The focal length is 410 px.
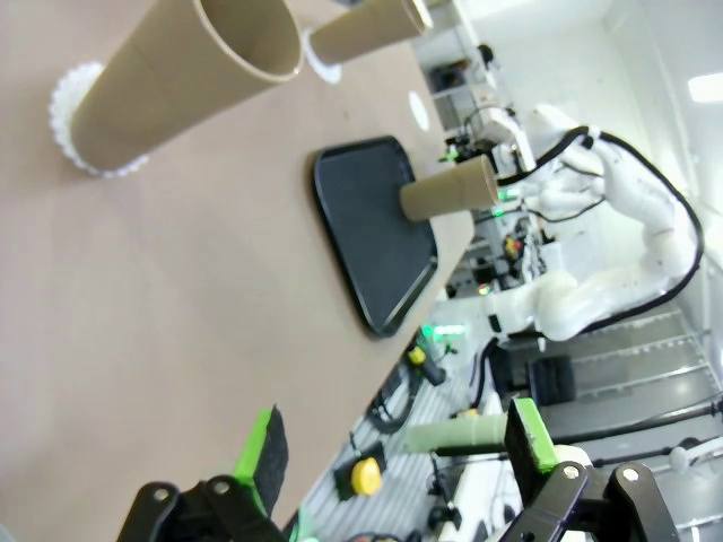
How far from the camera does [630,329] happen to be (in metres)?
3.980

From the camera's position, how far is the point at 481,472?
3.440 feet

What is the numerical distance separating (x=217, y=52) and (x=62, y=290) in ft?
0.571

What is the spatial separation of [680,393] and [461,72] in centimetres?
433.6

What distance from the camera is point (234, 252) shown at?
35.7cm

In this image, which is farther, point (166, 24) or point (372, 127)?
point (372, 127)

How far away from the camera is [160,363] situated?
0.270 m

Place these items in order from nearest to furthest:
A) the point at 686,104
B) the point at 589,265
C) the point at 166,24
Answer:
the point at 166,24
the point at 589,265
the point at 686,104

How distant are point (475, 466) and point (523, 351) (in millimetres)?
2723

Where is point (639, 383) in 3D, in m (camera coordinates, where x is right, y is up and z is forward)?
(2.797, -1.054, 3.382)

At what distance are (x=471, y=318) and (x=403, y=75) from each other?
0.629 m

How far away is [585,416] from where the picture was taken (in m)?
3.392

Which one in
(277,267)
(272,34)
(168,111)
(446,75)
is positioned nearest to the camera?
(168,111)

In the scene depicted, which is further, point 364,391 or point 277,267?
point 364,391

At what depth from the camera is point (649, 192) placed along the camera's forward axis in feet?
2.489

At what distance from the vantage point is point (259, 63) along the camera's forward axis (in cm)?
22.6

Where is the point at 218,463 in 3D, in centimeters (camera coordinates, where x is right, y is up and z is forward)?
(-11.1, -14.6, 29.1)

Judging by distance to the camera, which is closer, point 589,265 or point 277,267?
point 277,267

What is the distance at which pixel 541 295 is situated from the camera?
3.104ft

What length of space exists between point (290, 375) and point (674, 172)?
4.612 metres

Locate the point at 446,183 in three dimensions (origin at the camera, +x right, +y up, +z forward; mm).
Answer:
(142, 154, 657)

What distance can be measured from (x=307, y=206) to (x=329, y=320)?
0.133m

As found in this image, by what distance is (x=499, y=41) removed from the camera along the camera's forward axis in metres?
4.100
